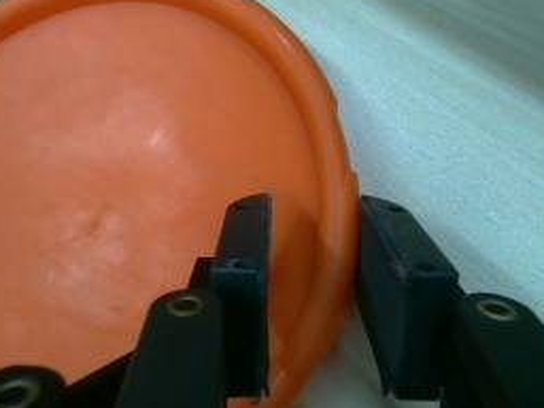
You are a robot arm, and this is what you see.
Estimate the camera's range to the point at (445, 30). Round it.

approx. 0.13 m

How far off is the point at (20, 307) from whoever took this picture? Round it.

approx. 0.11 m

How much distance lies between the point at (11, 128) and the point at (126, 39), point to point? Round it.

approx. 0.04 m

